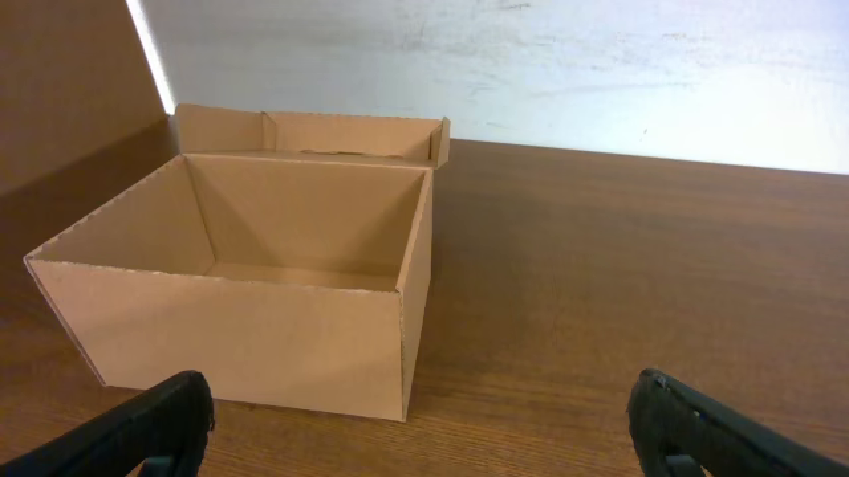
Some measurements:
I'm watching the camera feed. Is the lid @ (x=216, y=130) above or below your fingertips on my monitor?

In the photo, the lid @ (x=216, y=130) is above the fingertips.

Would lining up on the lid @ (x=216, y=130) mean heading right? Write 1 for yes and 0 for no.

0

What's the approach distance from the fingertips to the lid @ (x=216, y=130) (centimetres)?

Still 30 centimetres.

